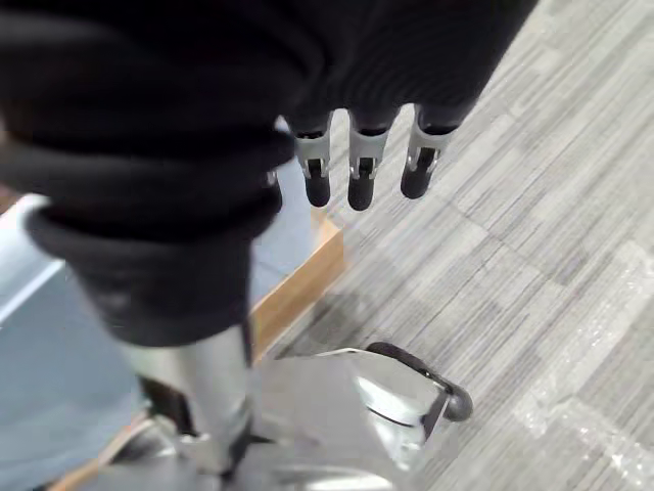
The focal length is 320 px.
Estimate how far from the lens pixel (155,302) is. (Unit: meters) 0.059 meters
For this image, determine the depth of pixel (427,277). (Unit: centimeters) 59.0 centimeters
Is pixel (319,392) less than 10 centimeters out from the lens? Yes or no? no
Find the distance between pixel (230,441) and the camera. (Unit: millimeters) 95 millimeters
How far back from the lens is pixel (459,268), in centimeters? 58.3 centimeters
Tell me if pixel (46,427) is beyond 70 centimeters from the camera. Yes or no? no
